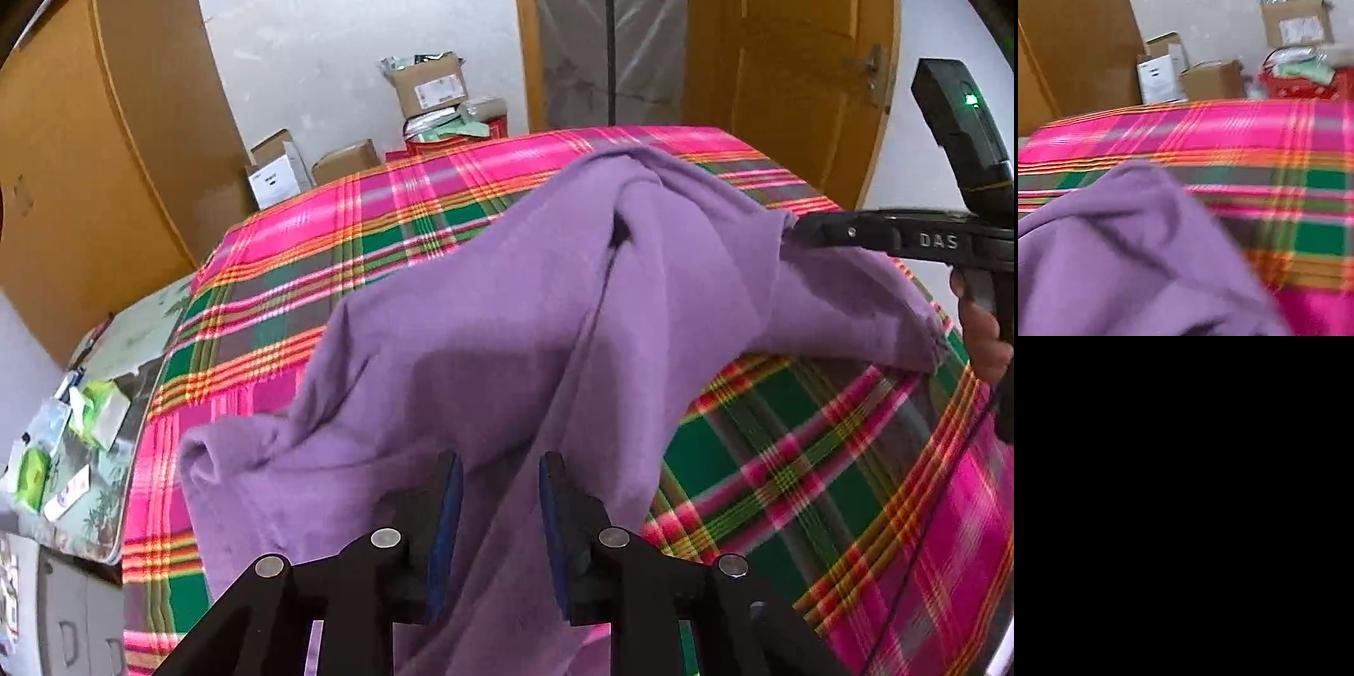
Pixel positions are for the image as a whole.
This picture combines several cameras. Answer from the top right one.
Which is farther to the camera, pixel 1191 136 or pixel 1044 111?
pixel 1044 111

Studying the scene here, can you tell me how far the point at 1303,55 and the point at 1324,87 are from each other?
0.138m

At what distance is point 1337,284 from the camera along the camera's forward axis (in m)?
0.200

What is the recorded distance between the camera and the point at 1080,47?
110.2 cm

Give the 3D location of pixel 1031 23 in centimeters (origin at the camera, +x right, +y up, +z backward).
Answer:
(-45.1, 46.7, -90.9)

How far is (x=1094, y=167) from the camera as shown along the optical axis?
41.9 cm

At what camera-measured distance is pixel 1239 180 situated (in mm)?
321

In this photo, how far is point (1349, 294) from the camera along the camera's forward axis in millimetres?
191

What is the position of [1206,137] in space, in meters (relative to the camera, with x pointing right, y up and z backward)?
(0.024, 0.037, -0.407)

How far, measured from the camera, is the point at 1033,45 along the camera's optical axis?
3.037ft

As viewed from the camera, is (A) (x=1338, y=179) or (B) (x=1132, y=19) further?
(B) (x=1132, y=19)

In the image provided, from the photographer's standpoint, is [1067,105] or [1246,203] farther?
[1067,105]

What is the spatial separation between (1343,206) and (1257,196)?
7.5 centimetres

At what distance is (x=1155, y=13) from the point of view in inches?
51.48

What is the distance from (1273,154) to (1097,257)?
22.9cm

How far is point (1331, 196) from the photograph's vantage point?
274 mm

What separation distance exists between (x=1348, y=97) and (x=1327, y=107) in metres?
0.624
